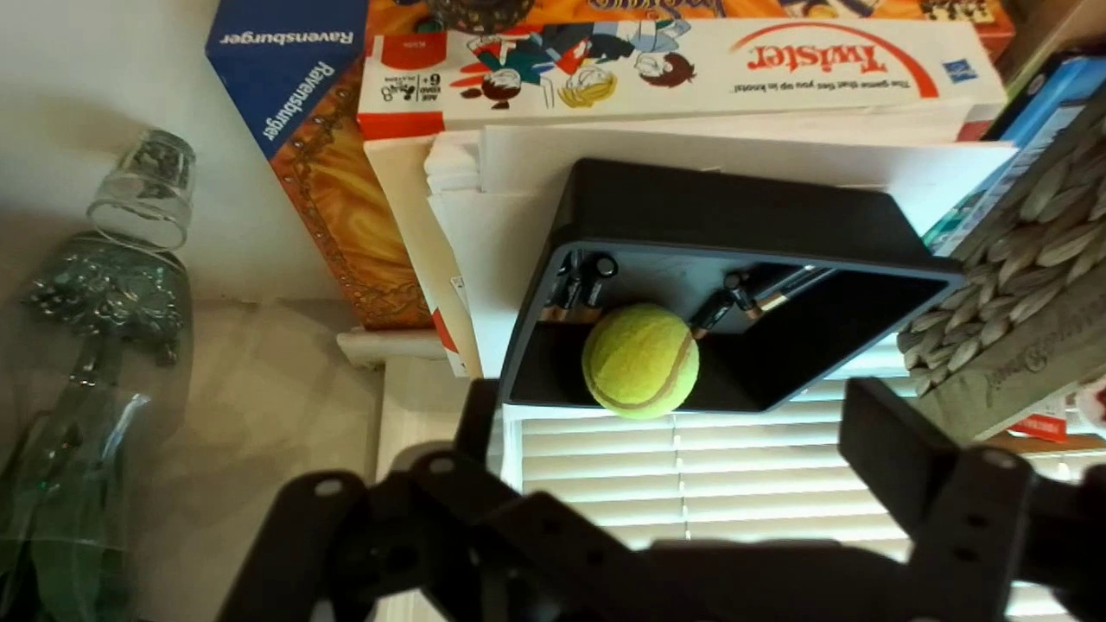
Operator: What gripper opening do I need for the green ball? Reply in plain English.
Robot: 6.3 centimetres
Operator: At what distance from the camera does the black tray appear? Reply in plain English.
Robot: Depth: 24.8 centimetres.
Operator: Which object lies further away from the lens, the wicker basket or the green ball? Reply in plain English.
Robot: Farther: the wicker basket
Operator: How far is it from the Twister box seen at (675, 69) over to the green ball seen at (642, 362)? Reply in plain English.
Robot: Just about 14.0 centimetres.
